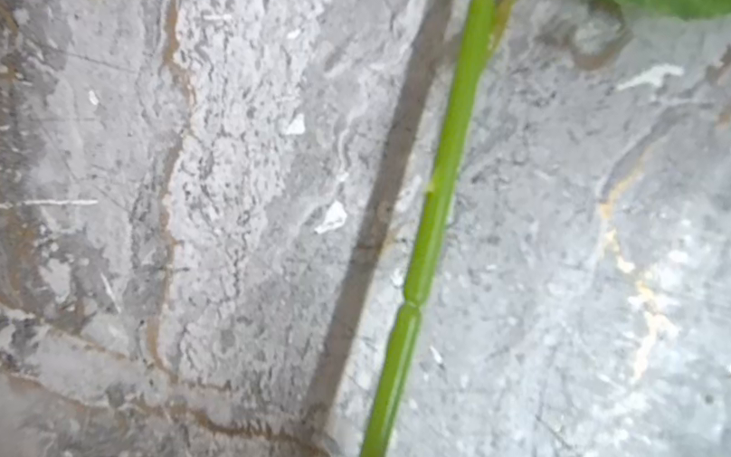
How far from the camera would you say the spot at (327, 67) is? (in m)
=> Approx. 0.124 m
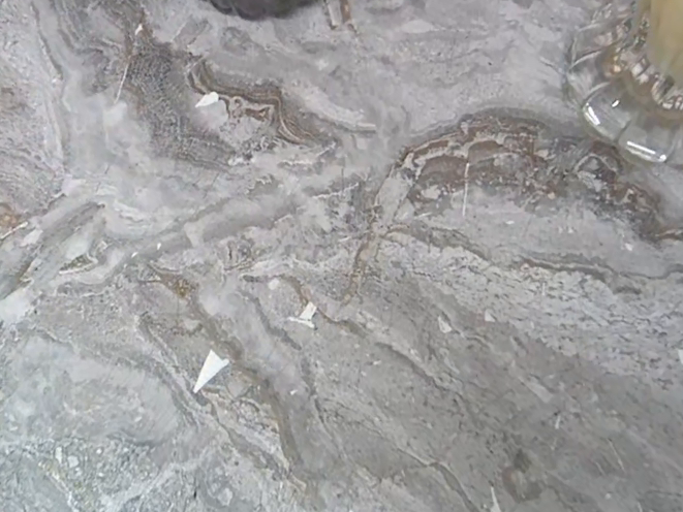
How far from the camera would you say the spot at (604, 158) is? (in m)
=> Approx. 0.352 m
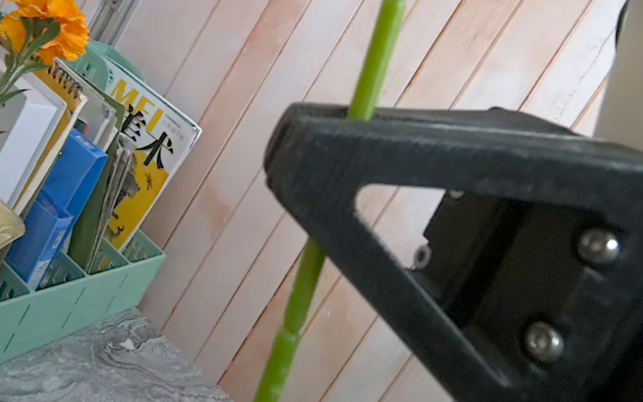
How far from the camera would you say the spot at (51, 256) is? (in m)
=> Approx. 0.546 m
